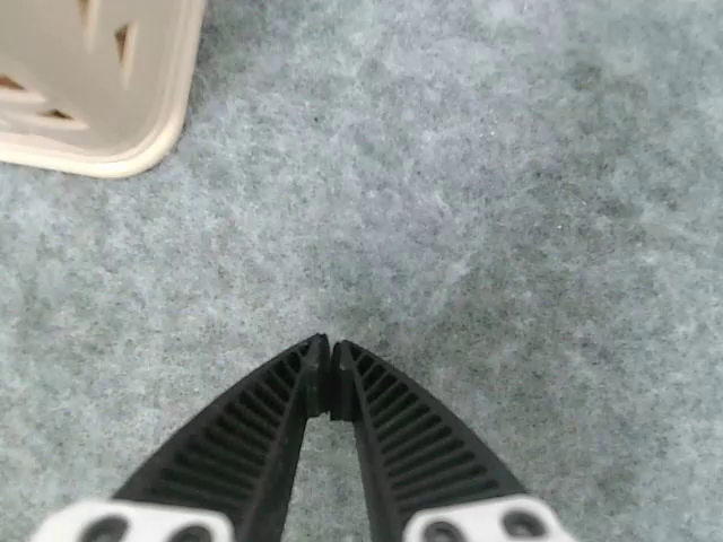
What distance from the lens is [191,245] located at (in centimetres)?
13.6

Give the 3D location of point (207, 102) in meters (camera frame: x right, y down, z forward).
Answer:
(-0.045, -0.047, 0.140)

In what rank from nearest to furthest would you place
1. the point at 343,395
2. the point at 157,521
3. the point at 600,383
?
the point at 157,521, the point at 343,395, the point at 600,383

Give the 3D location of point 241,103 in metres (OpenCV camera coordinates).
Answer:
(-0.036, -0.046, 0.141)

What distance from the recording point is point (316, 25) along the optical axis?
0.14 metres

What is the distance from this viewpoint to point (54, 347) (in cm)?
13.1

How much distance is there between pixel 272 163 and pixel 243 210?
0.050ft

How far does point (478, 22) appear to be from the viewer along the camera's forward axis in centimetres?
14.7

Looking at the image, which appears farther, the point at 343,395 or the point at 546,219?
the point at 546,219

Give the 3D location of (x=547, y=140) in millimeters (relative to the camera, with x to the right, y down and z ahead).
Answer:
(49, -37, 145)

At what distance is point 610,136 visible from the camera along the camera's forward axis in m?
0.14

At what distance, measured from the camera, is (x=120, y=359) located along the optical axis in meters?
0.13

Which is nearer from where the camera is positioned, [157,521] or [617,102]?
[157,521]

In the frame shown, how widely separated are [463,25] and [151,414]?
136mm

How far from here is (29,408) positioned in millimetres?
130

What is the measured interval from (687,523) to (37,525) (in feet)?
0.56

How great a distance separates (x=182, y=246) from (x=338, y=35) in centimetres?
7.3

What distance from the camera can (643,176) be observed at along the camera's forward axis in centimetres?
14.5

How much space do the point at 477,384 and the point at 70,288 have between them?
0.360ft

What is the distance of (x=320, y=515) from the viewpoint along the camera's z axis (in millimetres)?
133

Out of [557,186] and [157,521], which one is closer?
[157,521]

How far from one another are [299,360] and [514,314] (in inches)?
2.39

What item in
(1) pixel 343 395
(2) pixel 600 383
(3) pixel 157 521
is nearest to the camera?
(3) pixel 157 521
